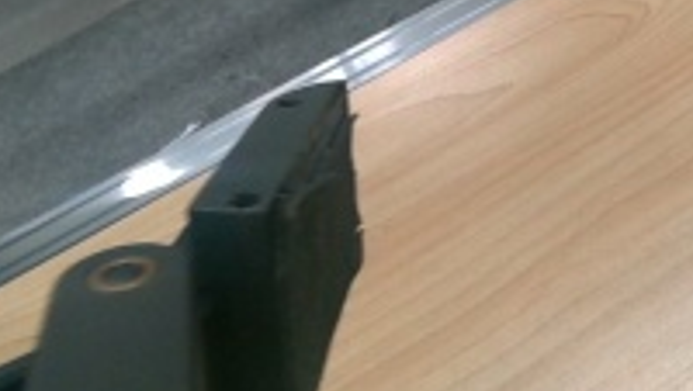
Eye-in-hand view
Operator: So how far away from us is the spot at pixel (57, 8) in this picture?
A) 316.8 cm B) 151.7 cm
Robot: B)
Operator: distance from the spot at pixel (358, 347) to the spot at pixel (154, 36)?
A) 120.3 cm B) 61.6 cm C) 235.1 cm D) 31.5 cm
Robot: A)
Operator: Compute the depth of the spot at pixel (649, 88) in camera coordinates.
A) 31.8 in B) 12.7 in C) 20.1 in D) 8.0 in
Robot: B)
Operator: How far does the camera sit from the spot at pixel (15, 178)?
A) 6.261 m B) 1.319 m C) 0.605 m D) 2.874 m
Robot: B)
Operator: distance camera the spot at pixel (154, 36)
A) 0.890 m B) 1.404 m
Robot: B)
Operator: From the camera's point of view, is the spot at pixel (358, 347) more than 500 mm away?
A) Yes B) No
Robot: B)
